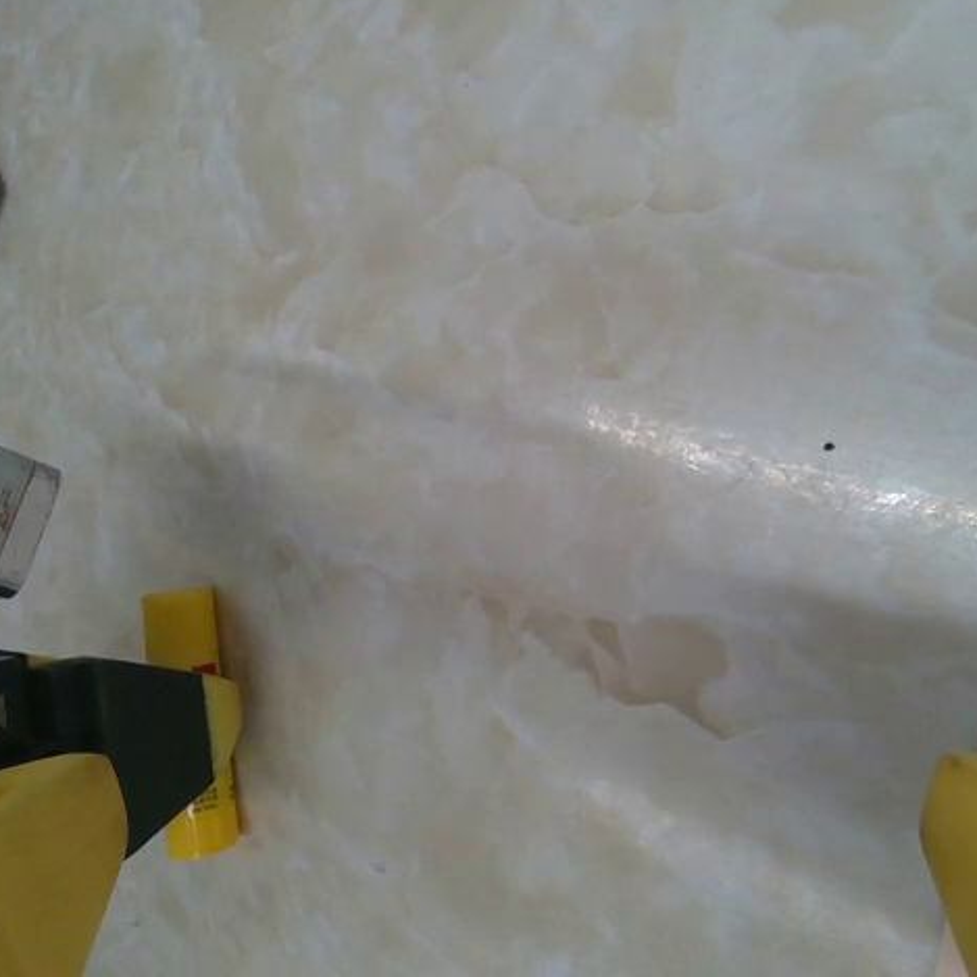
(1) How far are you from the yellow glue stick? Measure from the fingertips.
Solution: roughly 24.2 cm
